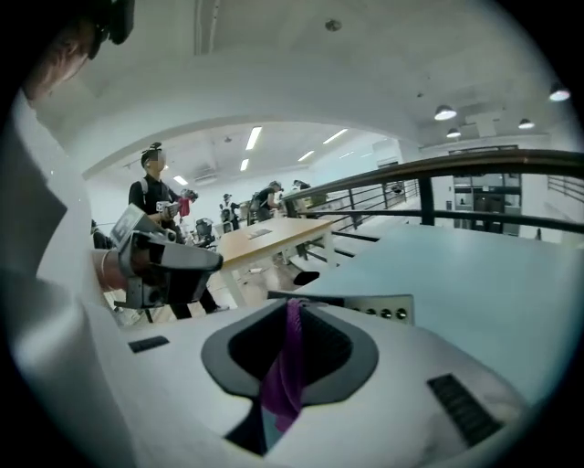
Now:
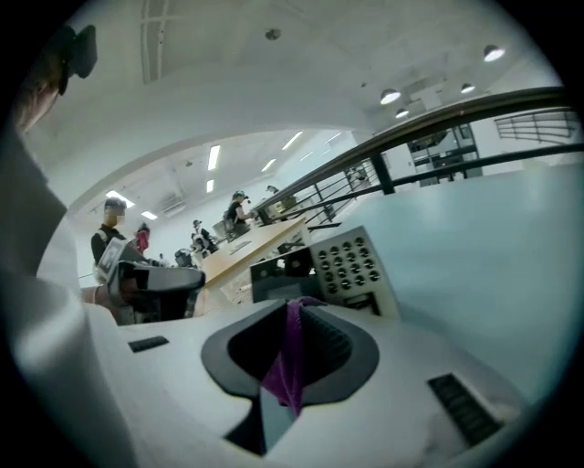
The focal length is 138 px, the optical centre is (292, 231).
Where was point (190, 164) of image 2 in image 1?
[229, 140]
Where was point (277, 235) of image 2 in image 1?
[300, 233]
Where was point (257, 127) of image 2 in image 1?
[303, 117]
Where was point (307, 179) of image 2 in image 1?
[343, 183]
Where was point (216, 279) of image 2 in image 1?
[232, 261]
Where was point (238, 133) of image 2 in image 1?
[282, 119]
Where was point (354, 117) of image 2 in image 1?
[404, 126]
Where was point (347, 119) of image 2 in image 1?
[396, 127]
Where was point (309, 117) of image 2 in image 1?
[358, 117]
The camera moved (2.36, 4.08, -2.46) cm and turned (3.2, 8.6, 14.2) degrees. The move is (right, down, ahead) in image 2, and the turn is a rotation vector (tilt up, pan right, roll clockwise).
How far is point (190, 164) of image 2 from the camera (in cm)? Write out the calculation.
Same point in image 1: (229, 140)
Lens distortion: too large to triangulate
Estimated depth ≈ 275.7 cm
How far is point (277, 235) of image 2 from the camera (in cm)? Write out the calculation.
Same point in image 1: (300, 233)
Lens distortion: small
Corrected for the turn = (300, 233) rotated by (-3.2, -8.6, -14.2) degrees = (281, 241)
Disparity in y = 241 - 235 = 6 px, too small to triangulate
Estimated depth ≈ 88.5 cm
